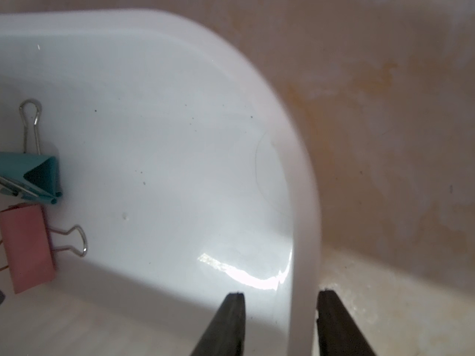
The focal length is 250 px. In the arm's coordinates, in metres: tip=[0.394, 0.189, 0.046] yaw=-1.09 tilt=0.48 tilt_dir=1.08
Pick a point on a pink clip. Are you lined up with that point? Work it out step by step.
Pink clip: at (27, 247)
Spot straight below the gripper: (295, 271)
Error right in the picture: about -0.184 m
Error up in the picture: about -0.004 m
Picture right, in the arm's axes = (cos(yaw), sin(yaw)) = (cos(-1.09), sin(-1.09)) = (0.462, -0.887)
Picture up, in the arm's axes = (-sin(yaw), cos(yaw)) = (0.887, 0.462)
Move = error right * picture right + error up * picture up = -0.184 * (0.462, -0.887) + (-0.004) * (0.887, 0.462) = (-0.089, 0.161) m
Goal = tip + move = (0.394, 0.189) + (-0.089, 0.161) = (0.305, 0.350) m
Length of the move = sqrt((-0.089)^2 + 0.161^2) = 0.184 m
Lined up (within 0.02 m)? 0.184 >= 0.02, so no
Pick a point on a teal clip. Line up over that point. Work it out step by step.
Teal clip: at (27, 174)
Spot straight below the gripper: (295, 271)
Error right in the picture: about -0.171 m
Error up in the picture: about 0.043 m
Picture right, in the arm's axes = (cos(yaw), sin(yaw)) = (cos(-1.09), sin(-1.09)) = (0.462, -0.887)
Picture up, in the arm's axes = (-sin(yaw), cos(yaw)) = (0.887, 0.462)
Move = error right * picture right + error up * picture up = -0.171 * (0.462, -0.887) + 0.043 * (0.887, 0.462) = (-0.041, 0.172) m
Goal = tip + move = (0.394, 0.189) + (-0.041, 0.172) = (0.353, 0.361) m
Length of the move = sqrt((-0.041)^2 + 0.172^2) = 0.177 m
Already lined up (within 0.02 m)? 0.177 >= 0.02, so no
